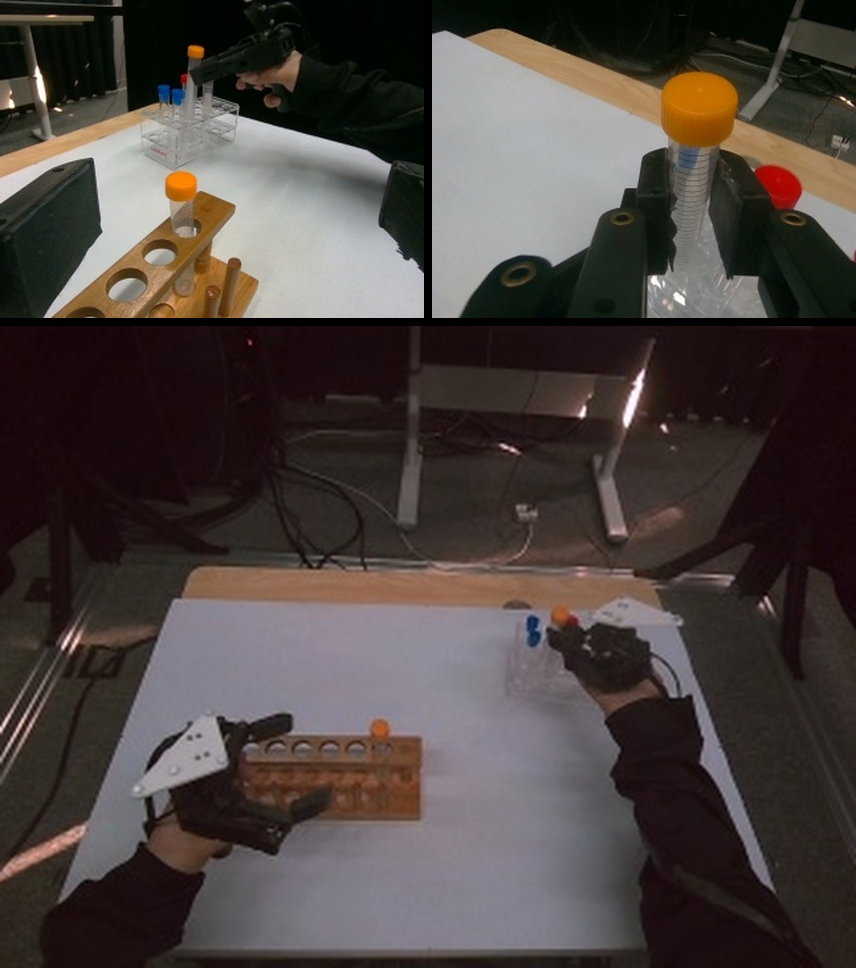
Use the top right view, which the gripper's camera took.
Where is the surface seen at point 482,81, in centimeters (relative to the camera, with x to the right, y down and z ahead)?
(-21.8, -10.6, 40.4)

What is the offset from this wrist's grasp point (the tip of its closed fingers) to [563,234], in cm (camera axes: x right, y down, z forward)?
(-8.1, 5.6, 12.9)

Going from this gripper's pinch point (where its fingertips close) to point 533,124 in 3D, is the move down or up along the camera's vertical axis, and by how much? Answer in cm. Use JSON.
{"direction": "up", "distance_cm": 4.7}

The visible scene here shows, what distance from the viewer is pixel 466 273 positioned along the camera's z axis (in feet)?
0.71

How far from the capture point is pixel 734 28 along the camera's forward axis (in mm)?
1904

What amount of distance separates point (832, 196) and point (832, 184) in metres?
0.02

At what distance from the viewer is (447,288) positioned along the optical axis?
0.21 meters

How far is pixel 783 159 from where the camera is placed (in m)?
0.33

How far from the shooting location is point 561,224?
0.25 m

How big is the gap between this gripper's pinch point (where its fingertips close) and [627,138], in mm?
220

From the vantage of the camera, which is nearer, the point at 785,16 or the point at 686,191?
the point at 686,191

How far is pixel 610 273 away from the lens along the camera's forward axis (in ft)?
0.17

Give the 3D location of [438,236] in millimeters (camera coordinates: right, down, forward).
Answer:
(-164, 62, 239)

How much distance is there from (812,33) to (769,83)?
0.982ft

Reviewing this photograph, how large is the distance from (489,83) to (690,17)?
1.30m

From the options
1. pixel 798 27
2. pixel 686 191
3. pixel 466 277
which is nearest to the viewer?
pixel 686 191

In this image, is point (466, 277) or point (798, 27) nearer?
point (466, 277)

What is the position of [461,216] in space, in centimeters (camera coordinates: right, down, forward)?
(-15.4, 4.9, 25.2)

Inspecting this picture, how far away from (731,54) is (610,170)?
1811 mm

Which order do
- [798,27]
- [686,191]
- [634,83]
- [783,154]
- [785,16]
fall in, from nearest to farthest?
1. [686,191]
2. [783,154]
3. [634,83]
4. [798,27]
5. [785,16]

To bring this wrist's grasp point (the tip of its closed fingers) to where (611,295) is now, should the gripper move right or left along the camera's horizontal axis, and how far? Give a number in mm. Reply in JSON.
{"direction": "left", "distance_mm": 21}

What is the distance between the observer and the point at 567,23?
1.44 meters

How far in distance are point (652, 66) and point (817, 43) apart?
83.1 centimetres

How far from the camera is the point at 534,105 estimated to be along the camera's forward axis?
1.207 feet

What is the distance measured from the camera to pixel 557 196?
0.27 metres

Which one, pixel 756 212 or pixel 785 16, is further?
pixel 785 16

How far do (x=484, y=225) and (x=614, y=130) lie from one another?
16.0 cm
